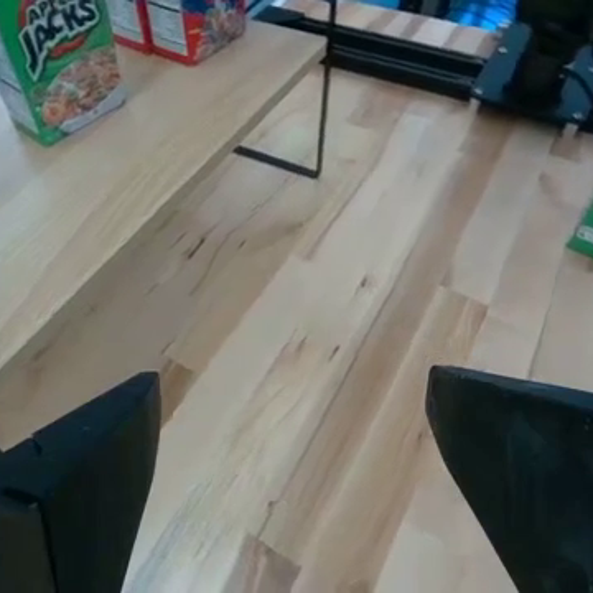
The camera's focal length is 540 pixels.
Q1. In image terms, is the needed movement of the red cereal box at <196, 25> to the left or to the right to align it with the gripper? Answer in JSON.
A1. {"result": "right"}

Q2. Which vertical image direction gets the gripper out of the way of the red cereal box at <196, 25>? Answer in JSON.
A2. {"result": "down"}

